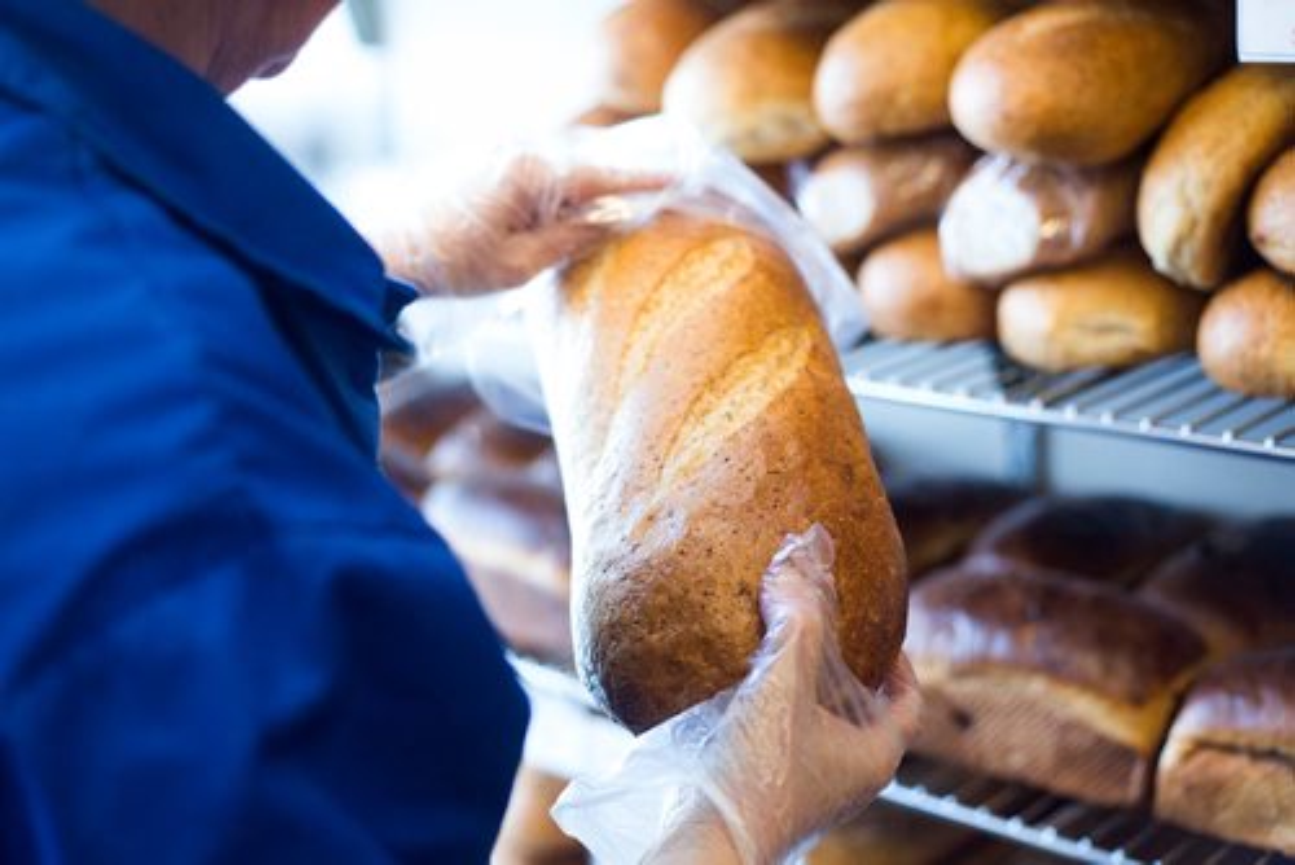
What is the direct line distance between the crusty bread loaf at (703, 462) and the clear plastic glove at (514, 226)? Round it.
About 21 centimeters.
So how far away from us is the crusty bread loaf at (703, 462) in this picture? Round it.
About 120 centimeters.
Please tell me the depth of the clear plastic glove at (514, 226) as seen from the camera. Round it.
About 134 centimeters.
How far is point (76, 182) to point (830, 459)? Round it.
About 43 centimeters.
Camera distance of point (1001, 609)? Round it.
About 145 centimeters.
